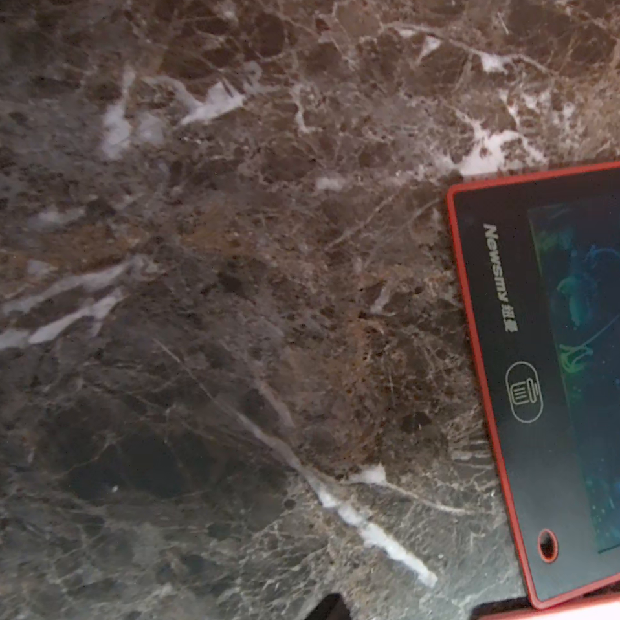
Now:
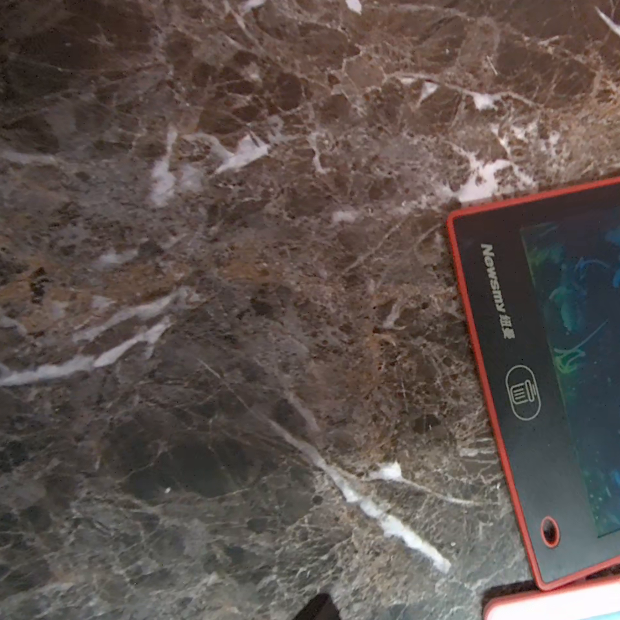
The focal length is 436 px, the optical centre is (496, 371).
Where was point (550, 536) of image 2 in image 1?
[547, 550]
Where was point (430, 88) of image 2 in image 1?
[432, 43]
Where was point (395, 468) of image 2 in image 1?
[378, 471]
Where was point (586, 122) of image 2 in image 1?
[603, 95]
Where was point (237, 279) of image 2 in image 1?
[202, 249]
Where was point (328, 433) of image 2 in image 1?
[304, 430]
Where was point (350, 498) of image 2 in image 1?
[327, 502]
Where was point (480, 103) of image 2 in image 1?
[488, 65]
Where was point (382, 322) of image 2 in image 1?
[370, 307]
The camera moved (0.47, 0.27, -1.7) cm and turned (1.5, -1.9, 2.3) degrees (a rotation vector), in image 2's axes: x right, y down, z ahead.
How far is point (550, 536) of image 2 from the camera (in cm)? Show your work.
Match in image 1: (547, 550)
Lens distortion: small, but non-square pixels can throw off triangulation
Depth by eye ≈ 17.2 cm
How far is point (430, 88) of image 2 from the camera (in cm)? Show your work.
Match in image 1: (432, 43)
Lens distortion: small, but non-square pixels can throw off triangulation
Depth by eye ≈ 17.5 cm
